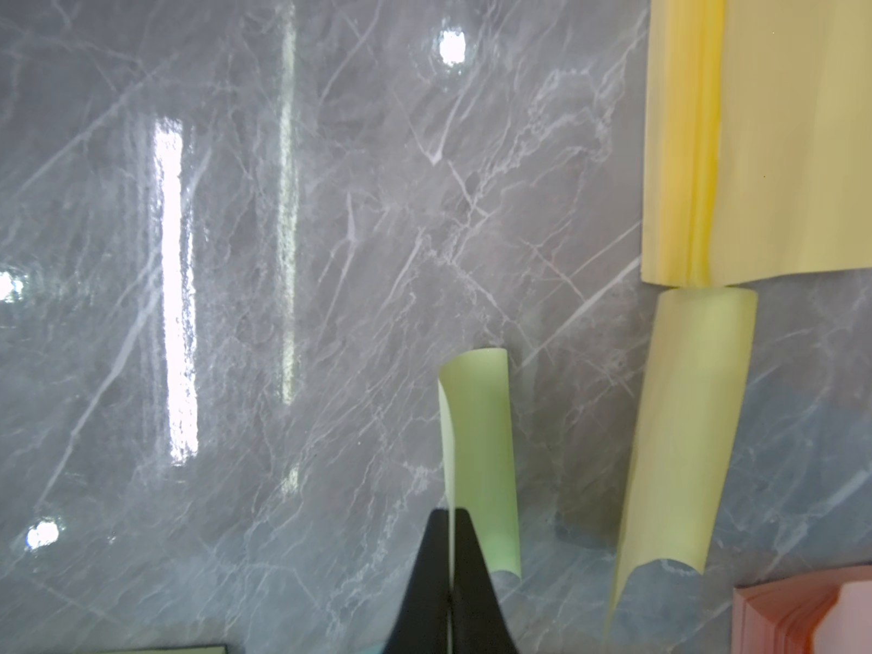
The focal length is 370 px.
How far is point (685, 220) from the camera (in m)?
0.10
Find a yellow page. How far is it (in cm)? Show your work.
Pixel: (698, 357)
Endpoints: (634, 443), (728, 460)
Size in pixels = √((728 - 634)² + (460 - 443)²) = 96 px
True size ≈ 3.4 cm
Depth = focal length · true size / size in pixels = 370 · 3.4 / 96 = 13.1 cm
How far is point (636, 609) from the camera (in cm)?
15.0
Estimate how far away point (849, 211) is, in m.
0.12
